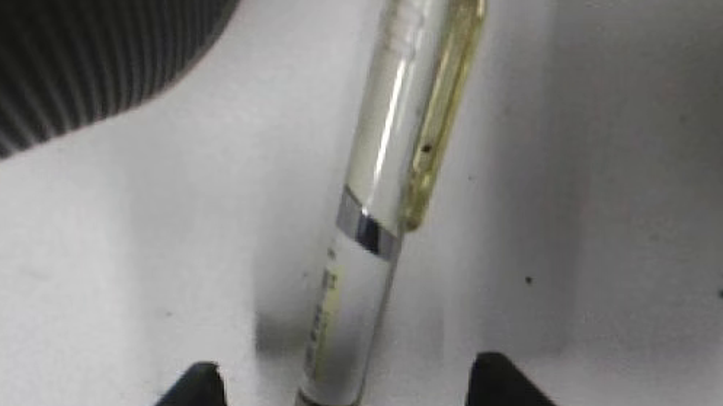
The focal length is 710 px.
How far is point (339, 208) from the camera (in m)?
0.128
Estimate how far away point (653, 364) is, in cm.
13.9
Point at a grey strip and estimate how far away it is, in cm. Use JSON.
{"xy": [355, 221], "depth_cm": 12.5}
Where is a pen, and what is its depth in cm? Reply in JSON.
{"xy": [435, 3], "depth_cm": 11.7}
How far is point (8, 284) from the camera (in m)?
0.140
